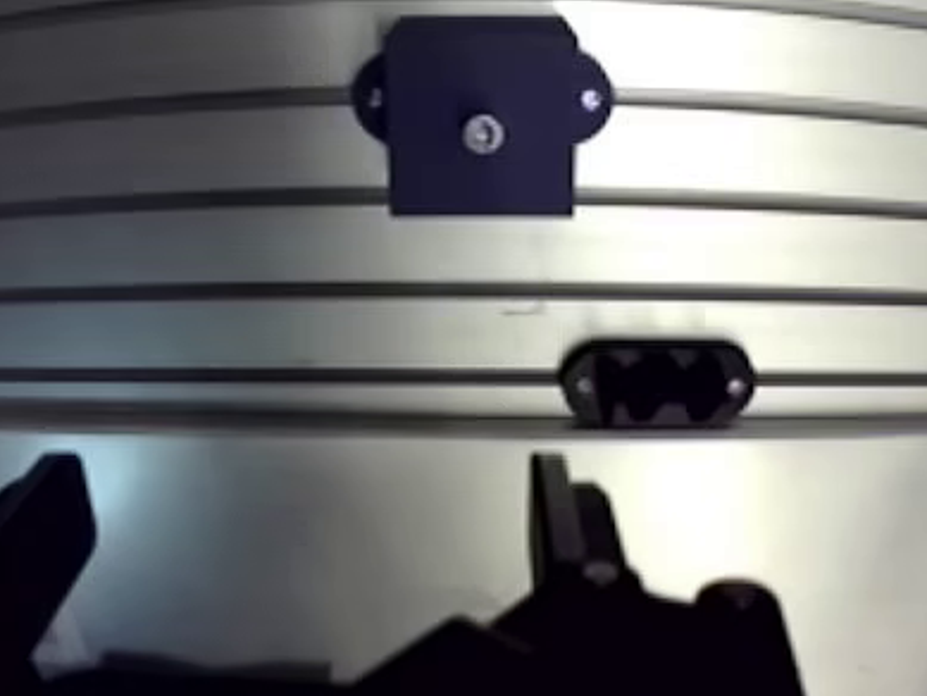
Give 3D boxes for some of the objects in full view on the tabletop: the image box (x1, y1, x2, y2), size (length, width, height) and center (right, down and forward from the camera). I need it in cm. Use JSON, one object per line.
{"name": "dark blue square block", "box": [355, 17, 612, 217], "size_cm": [11.3, 7.7, 7.6], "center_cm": [0.9, -10.2, 37.6]}

